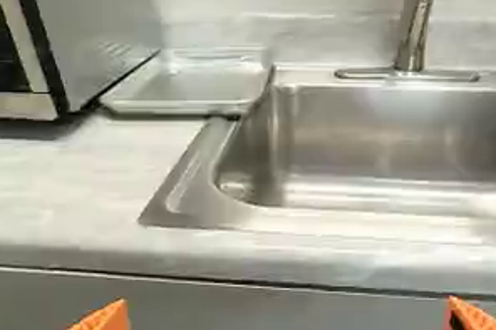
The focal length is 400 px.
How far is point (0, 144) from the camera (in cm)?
51.8
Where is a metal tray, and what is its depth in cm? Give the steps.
Position in the image: (185, 81)
Opposite edges: (121, 82), (267, 82)
Apparent size = 267 − 121 = 146 px
Actual size ≈ 24.4 cm
Depth = focal length × actual size / apparent size = 400 × 24.4 / 146 = 66.8 cm
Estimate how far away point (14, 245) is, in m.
0.367
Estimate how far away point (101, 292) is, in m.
0.382
